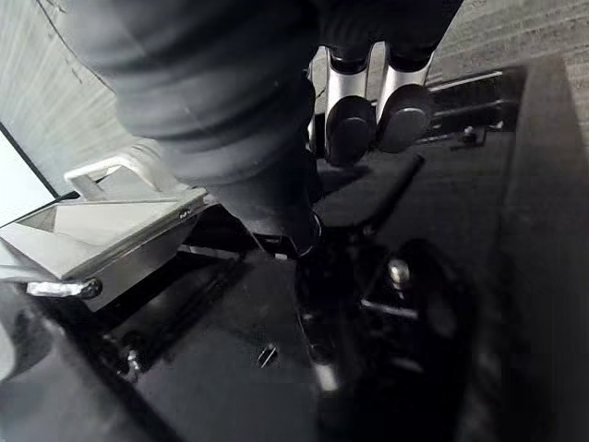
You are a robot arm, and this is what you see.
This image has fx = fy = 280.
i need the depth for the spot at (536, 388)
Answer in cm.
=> approx. 4.3 cm
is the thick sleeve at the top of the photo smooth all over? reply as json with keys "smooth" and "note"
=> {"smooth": false, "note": "the thick sleeve at the top is ridged, not smooth all over"}
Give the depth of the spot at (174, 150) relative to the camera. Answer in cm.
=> approx. 6.4 cm
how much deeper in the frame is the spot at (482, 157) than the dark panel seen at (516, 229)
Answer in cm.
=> approx. 4.4 cm
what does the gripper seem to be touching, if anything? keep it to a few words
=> can't tell, its tip's over dark parts
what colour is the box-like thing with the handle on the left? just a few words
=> white or off-white
